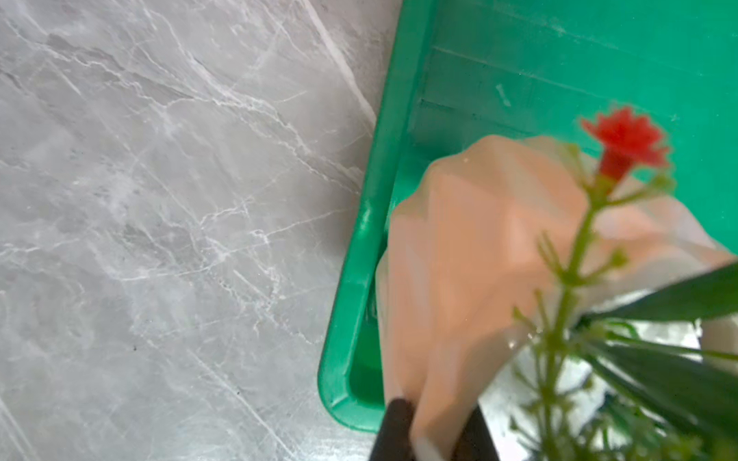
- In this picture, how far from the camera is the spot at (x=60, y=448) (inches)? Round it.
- The spot at (x=60, y=448) sits about 10 in away.
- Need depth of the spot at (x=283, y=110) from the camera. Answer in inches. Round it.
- It's roughly 9 in from the lens.
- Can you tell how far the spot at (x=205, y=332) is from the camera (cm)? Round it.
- Estimated at 24 cm.
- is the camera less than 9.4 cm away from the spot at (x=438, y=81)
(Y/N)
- N
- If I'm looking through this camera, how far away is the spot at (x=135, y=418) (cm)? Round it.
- The camera is 25 cm from the spot at (x=135, y=418).
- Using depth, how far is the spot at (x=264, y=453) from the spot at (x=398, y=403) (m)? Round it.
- I'd say 0.19 m.
